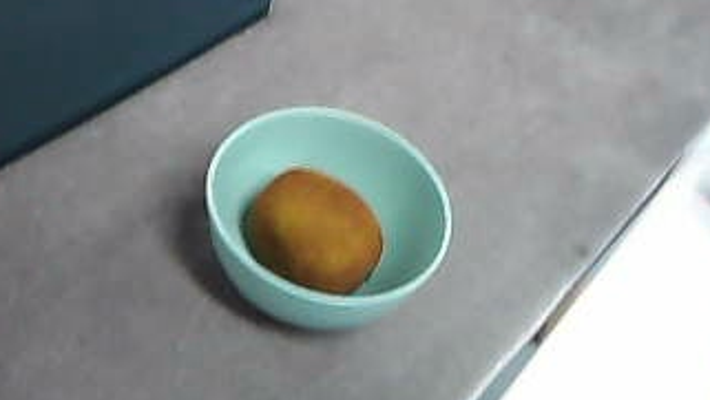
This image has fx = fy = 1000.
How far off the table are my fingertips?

12.2 in

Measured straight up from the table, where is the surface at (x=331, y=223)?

1.8 in

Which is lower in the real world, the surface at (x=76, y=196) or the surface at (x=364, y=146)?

The surface at (x=76, y=196)

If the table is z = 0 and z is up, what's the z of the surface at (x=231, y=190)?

1.2 in

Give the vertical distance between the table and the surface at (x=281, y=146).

1.5 in

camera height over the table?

16.3 in

